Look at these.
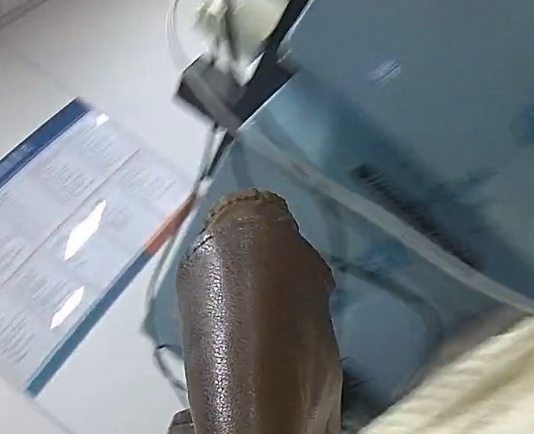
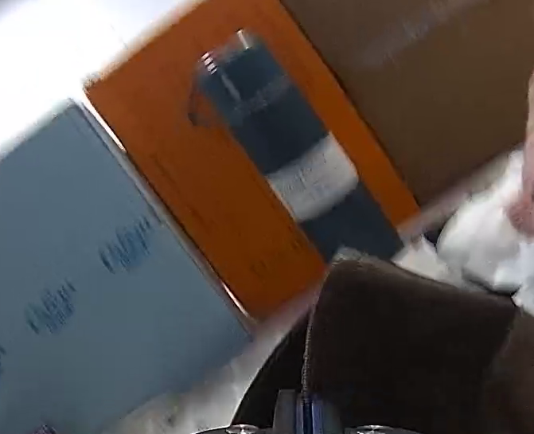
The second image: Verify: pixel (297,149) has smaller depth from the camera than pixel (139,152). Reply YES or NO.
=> YES.
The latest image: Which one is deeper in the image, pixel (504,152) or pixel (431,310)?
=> Pixel (504,152) is farther.
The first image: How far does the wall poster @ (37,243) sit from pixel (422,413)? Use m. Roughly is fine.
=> The distance is about 2.1 m.
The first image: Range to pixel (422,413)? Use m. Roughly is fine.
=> Somewhere near 0.4 m.
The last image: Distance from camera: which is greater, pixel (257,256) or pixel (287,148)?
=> Pixel (257,256), I'd say.
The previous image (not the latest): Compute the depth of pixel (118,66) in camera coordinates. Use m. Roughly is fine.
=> Maybe 2.8 m.
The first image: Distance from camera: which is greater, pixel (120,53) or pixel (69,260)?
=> Looks like pixel (120,53).
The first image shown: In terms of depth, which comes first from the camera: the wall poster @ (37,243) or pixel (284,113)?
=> Pixel (284,113) is the nearer one.
